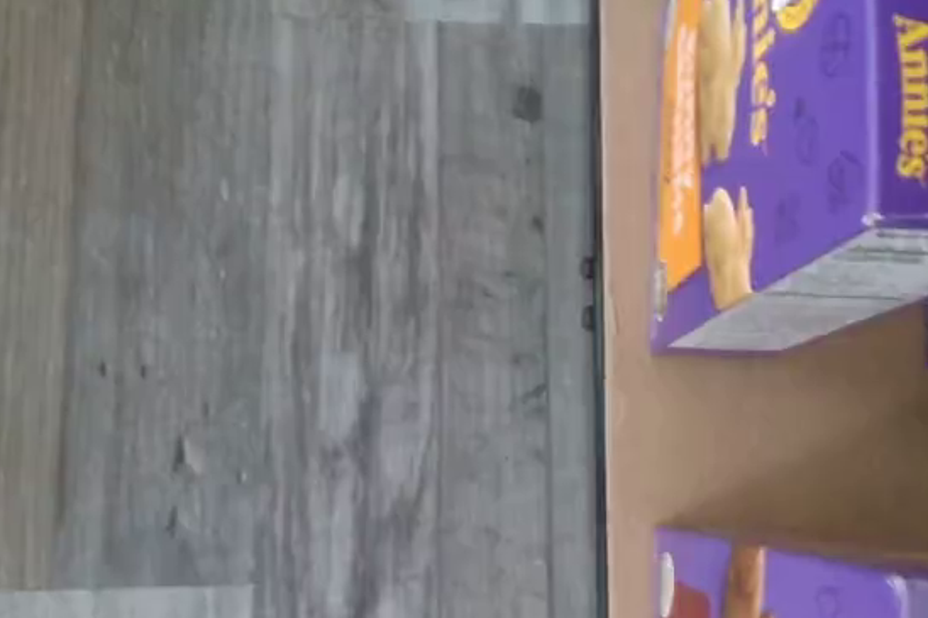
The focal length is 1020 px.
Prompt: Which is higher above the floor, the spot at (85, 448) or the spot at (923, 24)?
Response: The spot at (923, 24)

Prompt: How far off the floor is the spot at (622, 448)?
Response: 6.7 cm

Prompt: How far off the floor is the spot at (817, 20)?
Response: 24.6 cm

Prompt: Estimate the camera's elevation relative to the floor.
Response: 44.2 cm

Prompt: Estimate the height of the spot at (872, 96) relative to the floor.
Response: 26.8 cm

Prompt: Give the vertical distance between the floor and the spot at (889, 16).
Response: 26.9 cm

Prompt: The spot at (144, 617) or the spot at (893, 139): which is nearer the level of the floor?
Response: The spot at (144, 617)

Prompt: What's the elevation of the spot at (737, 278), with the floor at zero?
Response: 18.7 cm

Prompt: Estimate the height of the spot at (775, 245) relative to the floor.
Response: 21.7 cm

